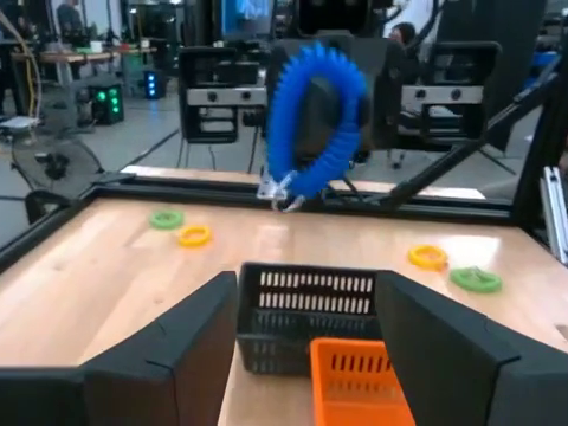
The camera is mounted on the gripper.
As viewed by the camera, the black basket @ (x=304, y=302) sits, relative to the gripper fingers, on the right.
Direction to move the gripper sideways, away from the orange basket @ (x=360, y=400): left.
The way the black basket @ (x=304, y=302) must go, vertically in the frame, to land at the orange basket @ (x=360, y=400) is down.
